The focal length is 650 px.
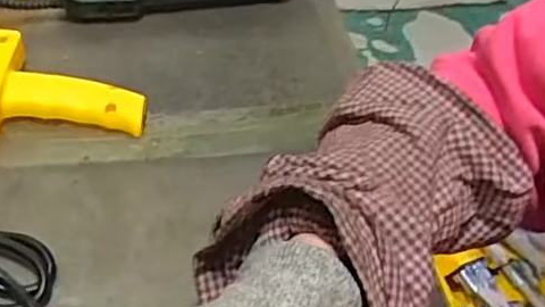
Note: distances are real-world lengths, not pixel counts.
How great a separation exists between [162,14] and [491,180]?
28.4 cm

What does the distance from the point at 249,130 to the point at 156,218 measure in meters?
0.098

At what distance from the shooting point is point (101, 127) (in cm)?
43.2

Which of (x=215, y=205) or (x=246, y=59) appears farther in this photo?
(x=246, y=59)

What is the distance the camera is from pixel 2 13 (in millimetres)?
491

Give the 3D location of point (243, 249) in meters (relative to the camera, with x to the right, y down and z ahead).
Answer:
(-0.014, 0.046, 0.313)

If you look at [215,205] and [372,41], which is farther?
[372,41]

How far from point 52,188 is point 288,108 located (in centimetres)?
17.5

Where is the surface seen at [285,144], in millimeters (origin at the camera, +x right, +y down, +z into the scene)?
(7, -5, 445)

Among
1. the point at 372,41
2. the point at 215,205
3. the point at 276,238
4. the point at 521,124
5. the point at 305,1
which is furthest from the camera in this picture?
the point at 372,41

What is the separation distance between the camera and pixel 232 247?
1.030 ft

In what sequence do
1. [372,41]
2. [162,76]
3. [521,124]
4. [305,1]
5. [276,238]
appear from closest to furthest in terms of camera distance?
[276,238] < [521,124] < [162,76] < [305,1] < [372,41]

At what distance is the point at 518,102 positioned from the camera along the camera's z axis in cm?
36.4

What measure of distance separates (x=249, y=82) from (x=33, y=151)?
16.5cm

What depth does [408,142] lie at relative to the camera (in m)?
0.348

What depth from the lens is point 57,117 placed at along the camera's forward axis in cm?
43.3

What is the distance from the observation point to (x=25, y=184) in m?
0.388

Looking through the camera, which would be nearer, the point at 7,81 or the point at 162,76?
the point at 7,81

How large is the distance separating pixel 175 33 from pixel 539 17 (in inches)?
10.28

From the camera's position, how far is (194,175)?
0.416 metres

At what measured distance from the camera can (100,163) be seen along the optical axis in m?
0.410

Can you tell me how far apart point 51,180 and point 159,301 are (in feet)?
0.365

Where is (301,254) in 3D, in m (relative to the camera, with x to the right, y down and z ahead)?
(0.011, 0.041, 0.267)
